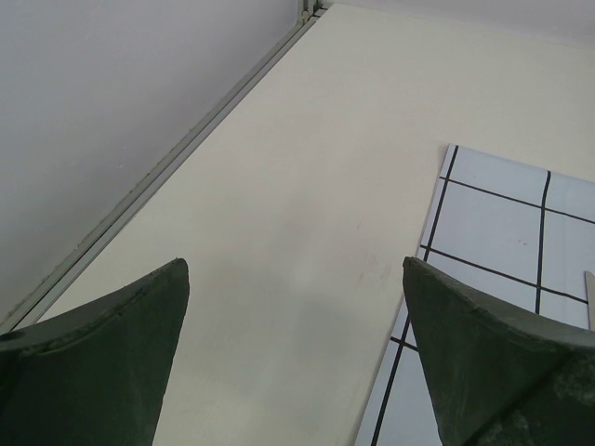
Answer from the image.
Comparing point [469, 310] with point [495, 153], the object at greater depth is point [495, 153].
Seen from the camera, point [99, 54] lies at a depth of 308 mm.
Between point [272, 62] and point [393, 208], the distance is 290 mm.
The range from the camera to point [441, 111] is 397 mm.
